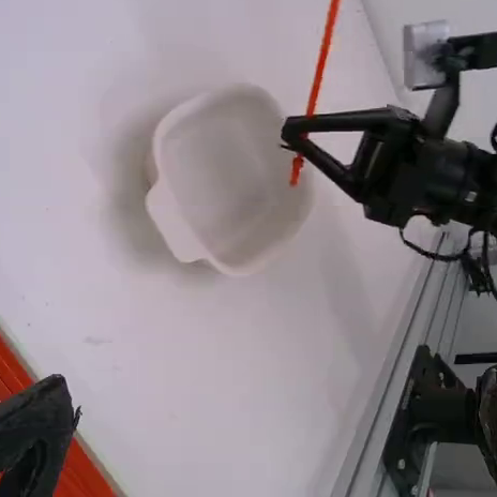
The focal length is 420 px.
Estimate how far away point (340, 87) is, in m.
0.66
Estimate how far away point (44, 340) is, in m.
0.25
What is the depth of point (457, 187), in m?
0.29
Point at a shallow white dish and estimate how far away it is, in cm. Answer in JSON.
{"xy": [222, 202], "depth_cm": 38.9}
